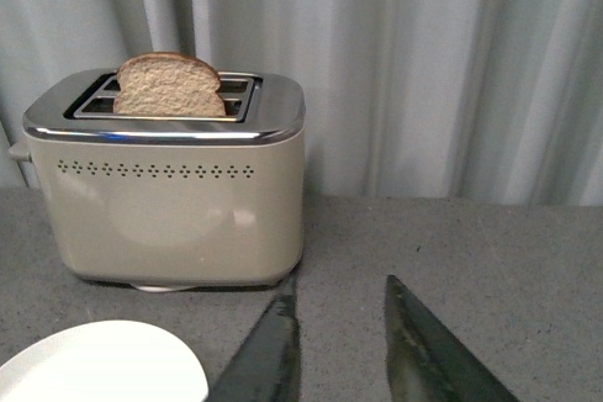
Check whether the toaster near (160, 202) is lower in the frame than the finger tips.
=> no
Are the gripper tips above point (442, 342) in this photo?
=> yes
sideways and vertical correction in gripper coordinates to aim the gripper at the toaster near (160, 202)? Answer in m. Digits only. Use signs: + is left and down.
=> [0.121, 0.164]
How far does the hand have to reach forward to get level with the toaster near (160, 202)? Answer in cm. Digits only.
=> 28.4
